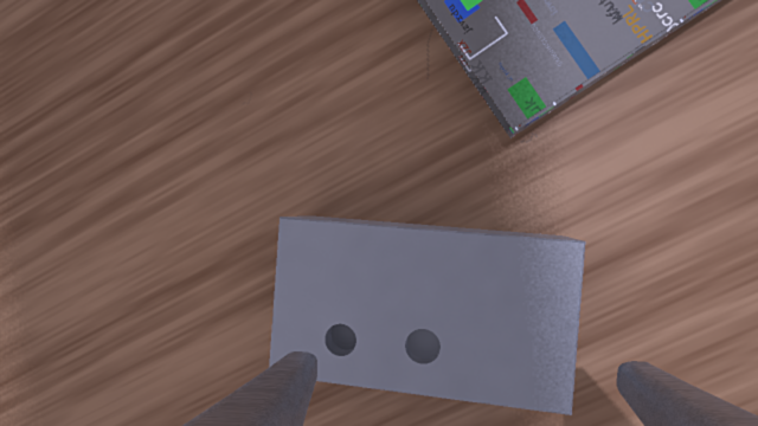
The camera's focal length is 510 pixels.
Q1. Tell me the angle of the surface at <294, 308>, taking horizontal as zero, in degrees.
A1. 0°

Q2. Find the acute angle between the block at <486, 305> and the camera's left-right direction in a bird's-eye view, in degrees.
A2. 4°

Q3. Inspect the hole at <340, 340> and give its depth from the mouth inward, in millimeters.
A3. 7 mm

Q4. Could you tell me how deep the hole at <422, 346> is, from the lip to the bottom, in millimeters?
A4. 5 mm

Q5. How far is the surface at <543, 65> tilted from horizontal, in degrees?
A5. 0°

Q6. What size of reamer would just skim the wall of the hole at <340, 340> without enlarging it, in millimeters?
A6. 9 mm

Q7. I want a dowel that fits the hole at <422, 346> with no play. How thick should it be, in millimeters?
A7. 10 mm

